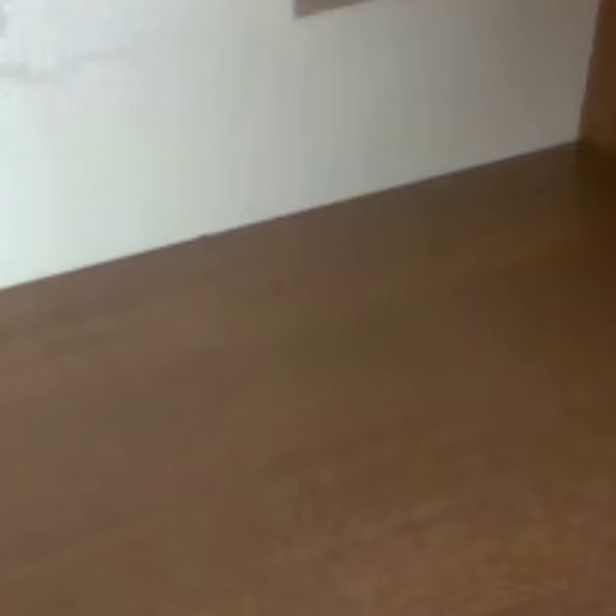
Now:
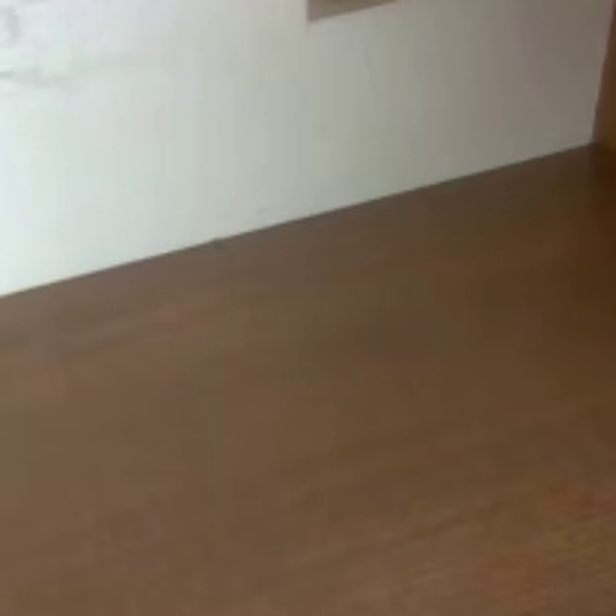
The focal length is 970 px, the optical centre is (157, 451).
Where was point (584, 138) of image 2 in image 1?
[570, 135]
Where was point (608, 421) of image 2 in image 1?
[593, 416]
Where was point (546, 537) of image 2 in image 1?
[531, 532]
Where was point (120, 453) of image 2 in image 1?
[107, 450]
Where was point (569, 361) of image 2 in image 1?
[555, 357]
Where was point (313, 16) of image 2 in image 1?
[301, 12]
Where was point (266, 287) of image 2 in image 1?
[253, 283]
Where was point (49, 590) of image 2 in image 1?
[35, 588]
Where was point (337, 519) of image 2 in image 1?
[324, 515]
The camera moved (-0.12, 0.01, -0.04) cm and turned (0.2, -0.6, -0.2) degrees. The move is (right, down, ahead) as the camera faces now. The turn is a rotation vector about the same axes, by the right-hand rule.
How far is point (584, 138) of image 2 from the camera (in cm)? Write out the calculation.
Same point in image 1: (570, 135)
Lens distortion: small
Without the rotation = (570, 135) rotated by (-0.2, 0.6, 0.2) degrees = (583, 139)
Shift in x = 583 − 584 = -1 px, too small to triangulate
Estimated depth ≈ 71.7 cm
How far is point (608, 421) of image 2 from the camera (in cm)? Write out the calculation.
Same point in image 1: (593, 416)
Lens distortion: small
Without the rotation = (593, 416) rotated by (-0.2, 0.6, 0.2) degrees = (605, 421)
Shift in x = 605 − 608 = -3 px, too small to triangulate
Estimated depth ≈ 42.6 cm
